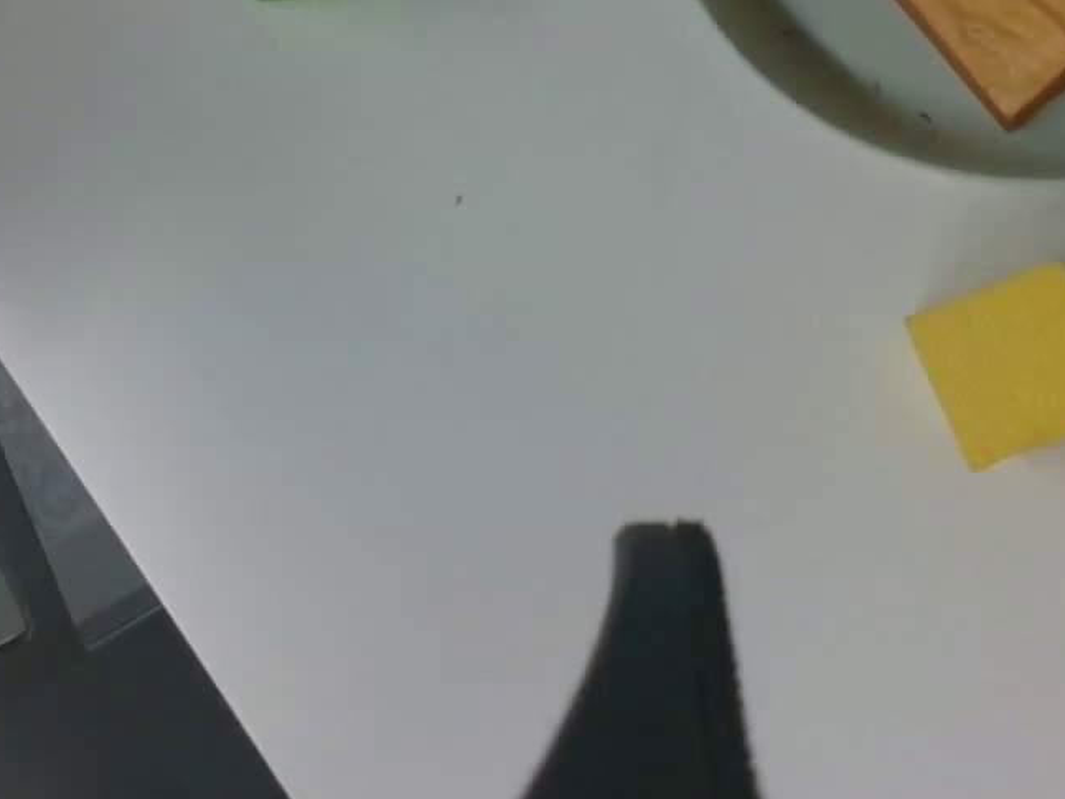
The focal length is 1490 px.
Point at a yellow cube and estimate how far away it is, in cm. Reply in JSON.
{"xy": [1006, 345], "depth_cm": 31.6}
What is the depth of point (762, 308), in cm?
36.9
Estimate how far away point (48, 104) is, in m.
0.437
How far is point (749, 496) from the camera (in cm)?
36.5
